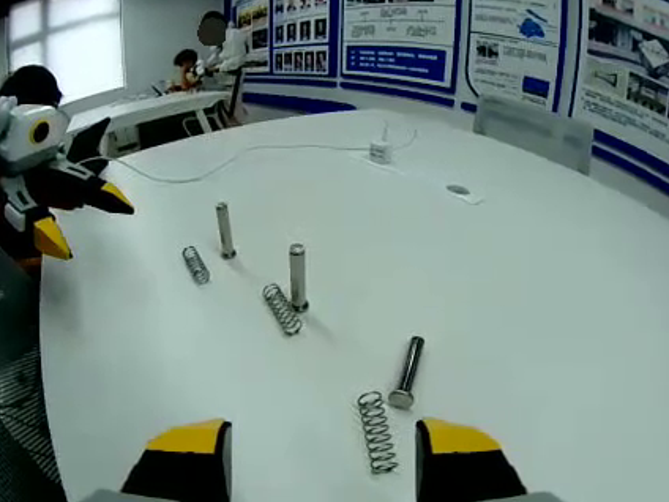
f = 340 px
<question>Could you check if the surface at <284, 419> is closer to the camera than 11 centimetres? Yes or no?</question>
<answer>no</answer>
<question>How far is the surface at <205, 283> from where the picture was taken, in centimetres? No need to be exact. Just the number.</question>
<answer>30</answer>
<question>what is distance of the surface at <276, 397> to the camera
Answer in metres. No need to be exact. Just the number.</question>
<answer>0.20</answer>
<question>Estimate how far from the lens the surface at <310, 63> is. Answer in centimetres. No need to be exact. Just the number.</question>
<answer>304</answer>
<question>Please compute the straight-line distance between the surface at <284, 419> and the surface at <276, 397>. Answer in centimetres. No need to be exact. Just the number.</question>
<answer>2</answer>
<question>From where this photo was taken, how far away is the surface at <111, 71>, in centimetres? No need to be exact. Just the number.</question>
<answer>319</answer>
